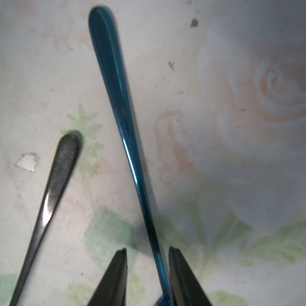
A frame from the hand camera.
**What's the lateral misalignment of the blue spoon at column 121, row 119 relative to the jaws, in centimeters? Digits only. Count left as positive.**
+1.2

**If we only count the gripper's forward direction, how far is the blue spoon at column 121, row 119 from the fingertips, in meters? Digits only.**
0.026

